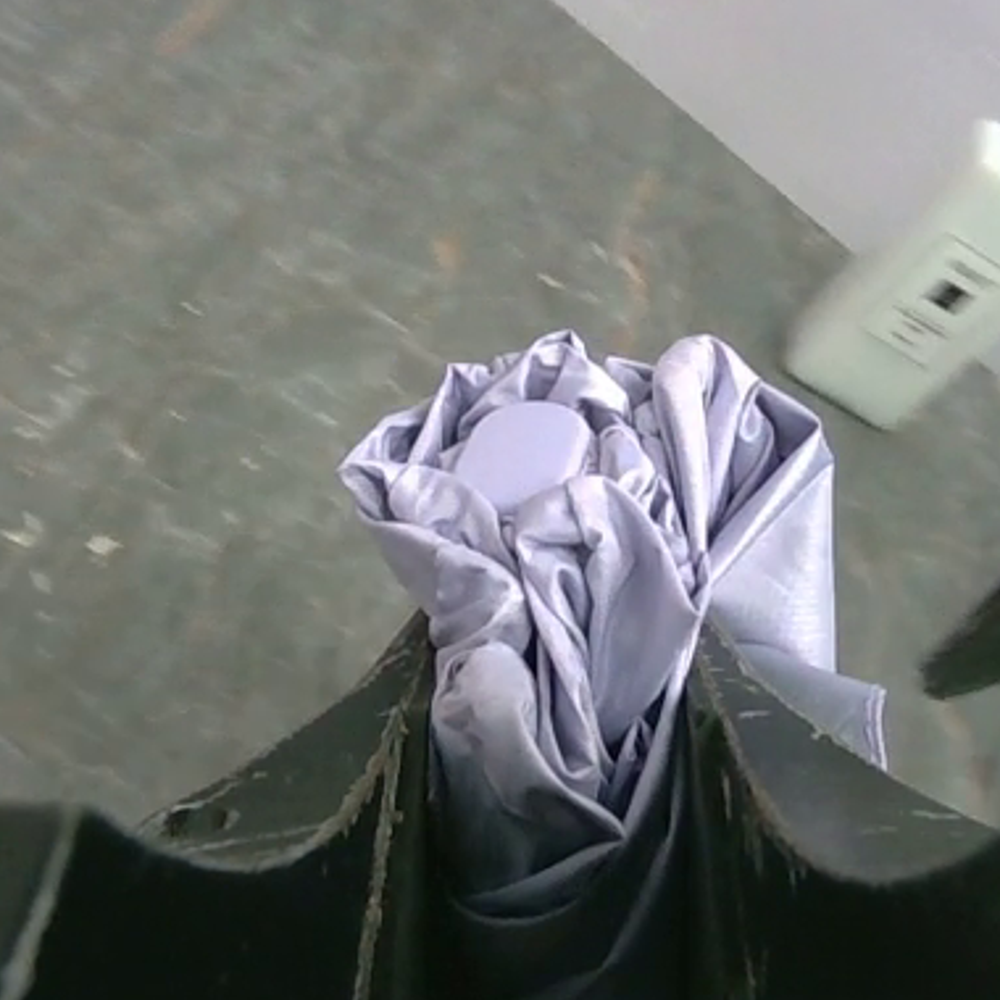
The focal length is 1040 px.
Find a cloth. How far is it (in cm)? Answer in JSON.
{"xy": [561, 606], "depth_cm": 11.0}
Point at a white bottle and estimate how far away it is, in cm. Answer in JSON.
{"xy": [914, 311], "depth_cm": 52.9}
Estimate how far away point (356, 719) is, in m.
0.099
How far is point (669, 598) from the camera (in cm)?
11.3
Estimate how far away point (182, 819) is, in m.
0.076
